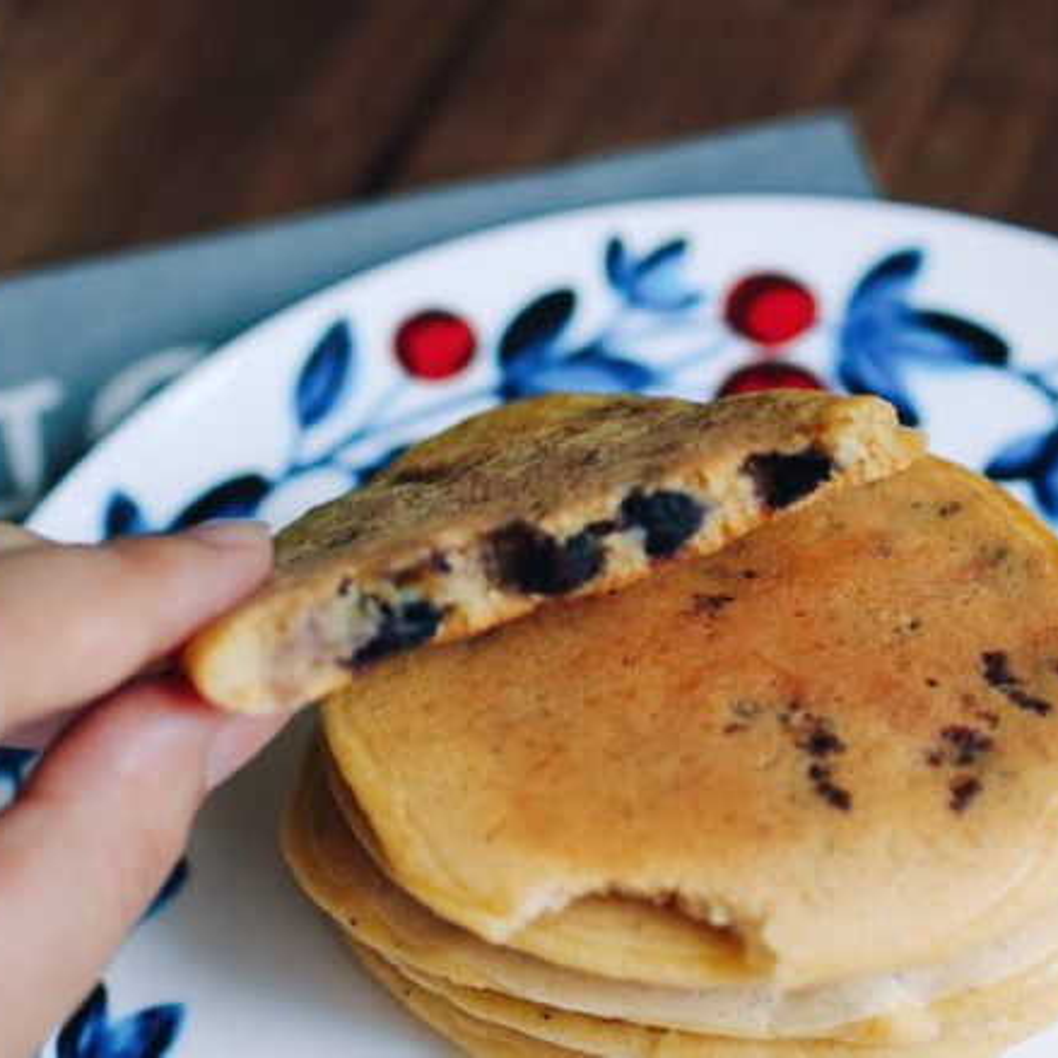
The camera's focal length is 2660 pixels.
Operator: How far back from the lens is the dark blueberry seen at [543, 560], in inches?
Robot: 11.5 in.
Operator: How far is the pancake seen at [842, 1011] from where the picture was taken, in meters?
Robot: 0.290 m.
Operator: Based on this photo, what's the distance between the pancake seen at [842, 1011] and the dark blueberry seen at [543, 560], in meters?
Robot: 0.059 m.
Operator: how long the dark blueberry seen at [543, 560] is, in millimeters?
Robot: 13 mm.
